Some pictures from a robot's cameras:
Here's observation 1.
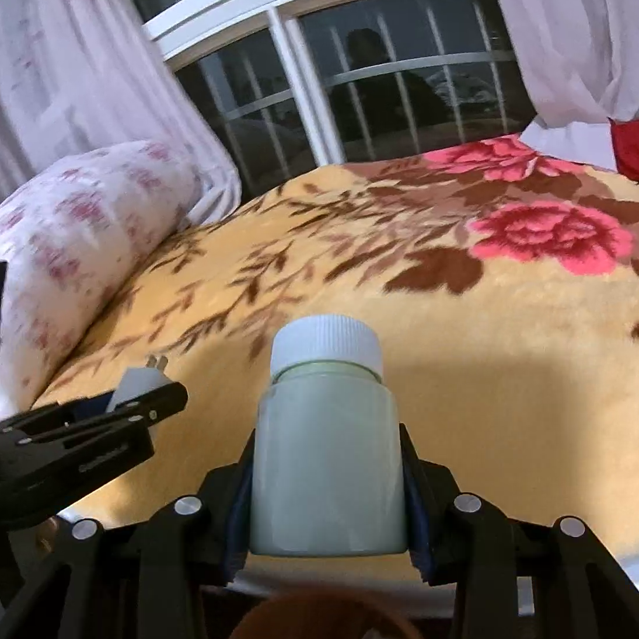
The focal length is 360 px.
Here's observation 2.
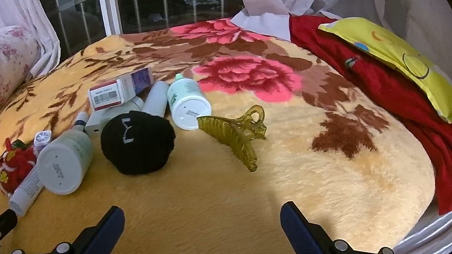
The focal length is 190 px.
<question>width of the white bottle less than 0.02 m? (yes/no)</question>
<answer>No.</answer>
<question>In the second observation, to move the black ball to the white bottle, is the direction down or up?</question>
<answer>Up.</answer>
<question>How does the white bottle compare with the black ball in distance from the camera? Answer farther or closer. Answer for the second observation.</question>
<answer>Farther.</answer>
